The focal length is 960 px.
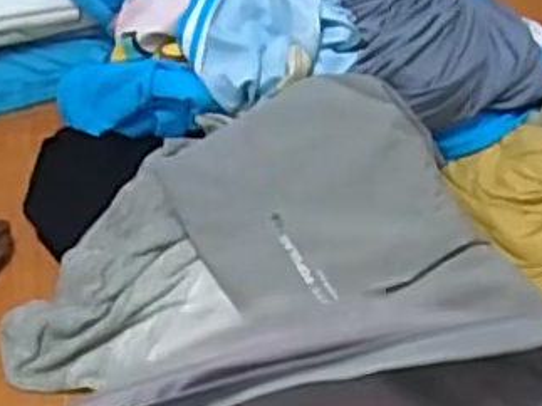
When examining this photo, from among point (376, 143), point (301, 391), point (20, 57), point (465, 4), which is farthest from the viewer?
point (20, 57)

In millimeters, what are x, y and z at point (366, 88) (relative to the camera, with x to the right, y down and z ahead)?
(130, -155, 1290)

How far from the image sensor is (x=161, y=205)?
1328mm

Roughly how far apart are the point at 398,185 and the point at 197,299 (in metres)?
0.293

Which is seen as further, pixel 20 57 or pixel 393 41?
pixel 20 57

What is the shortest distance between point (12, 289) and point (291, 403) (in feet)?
3.161

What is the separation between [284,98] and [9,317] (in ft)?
1.495

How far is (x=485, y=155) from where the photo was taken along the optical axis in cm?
133.0

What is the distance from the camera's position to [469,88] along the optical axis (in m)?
1.326

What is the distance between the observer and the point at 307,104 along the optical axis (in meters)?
1.269

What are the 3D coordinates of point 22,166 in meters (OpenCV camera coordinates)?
(-0.363, -0.053, 1.454)

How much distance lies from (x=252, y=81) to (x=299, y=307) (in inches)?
13.43

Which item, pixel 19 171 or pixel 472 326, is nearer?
pixel 472 326

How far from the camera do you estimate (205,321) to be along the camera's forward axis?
1.207 meters

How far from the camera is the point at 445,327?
43.5cm

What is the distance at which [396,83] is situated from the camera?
4.253 ft

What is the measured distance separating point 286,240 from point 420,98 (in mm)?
279

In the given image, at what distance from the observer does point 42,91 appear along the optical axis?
5.037ft

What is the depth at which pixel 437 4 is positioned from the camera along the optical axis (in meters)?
1.323

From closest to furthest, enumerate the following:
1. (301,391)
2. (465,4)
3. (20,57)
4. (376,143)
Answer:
(301,391)
(376,143)
(465,4)
(20,57)

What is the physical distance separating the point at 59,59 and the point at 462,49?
62.9 cm

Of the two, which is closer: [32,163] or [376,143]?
[376,143]

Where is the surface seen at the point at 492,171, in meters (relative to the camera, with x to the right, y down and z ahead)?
(0.304, -0.043, 1.299)
